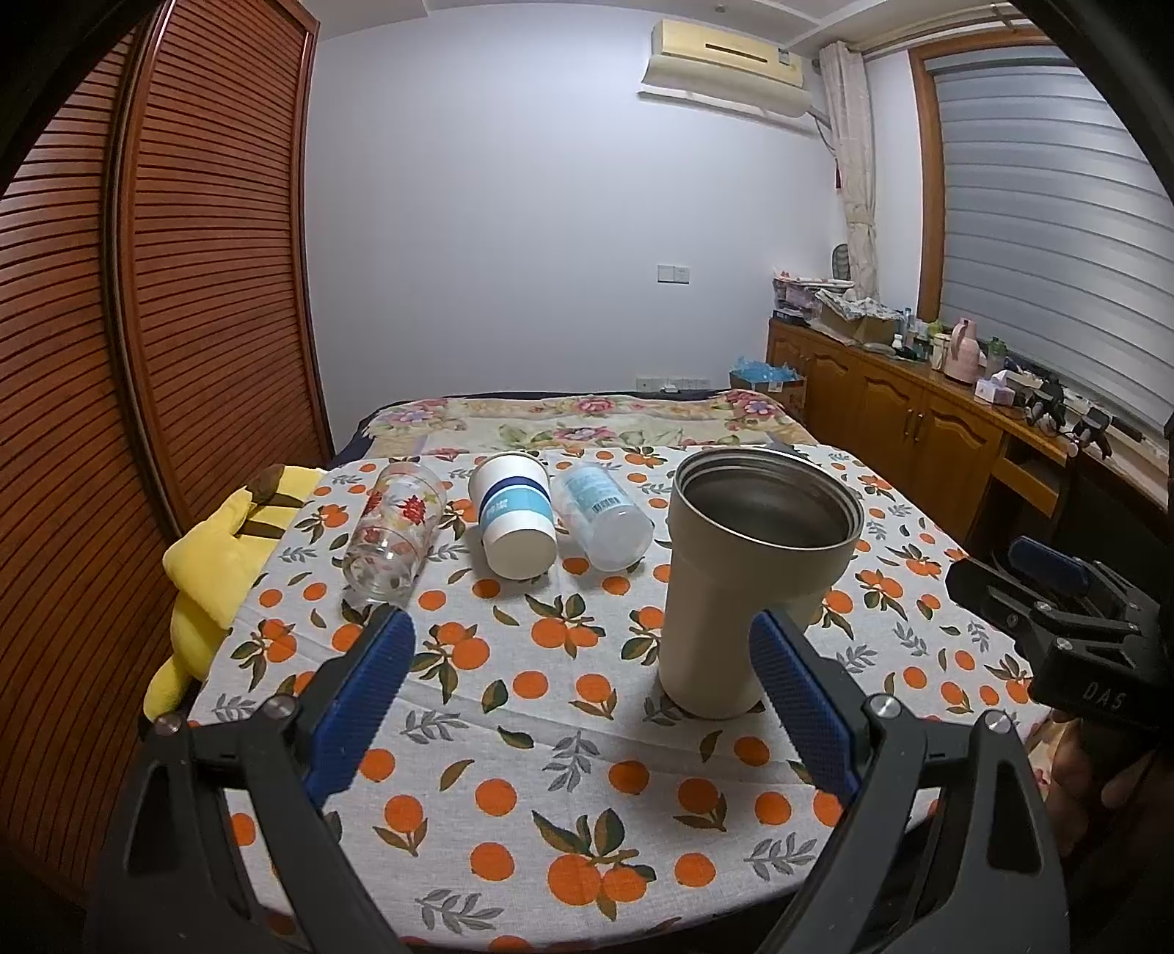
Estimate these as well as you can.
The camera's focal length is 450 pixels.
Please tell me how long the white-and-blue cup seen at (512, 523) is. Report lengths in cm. 10.3
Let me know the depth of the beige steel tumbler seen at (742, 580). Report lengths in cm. 16.6
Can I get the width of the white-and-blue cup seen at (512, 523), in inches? 2.2
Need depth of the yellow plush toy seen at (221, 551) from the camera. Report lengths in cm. 43.1
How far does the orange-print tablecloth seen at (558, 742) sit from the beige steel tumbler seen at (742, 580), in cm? 13.5
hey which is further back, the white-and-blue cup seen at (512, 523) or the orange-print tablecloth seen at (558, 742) white-and-blue cup
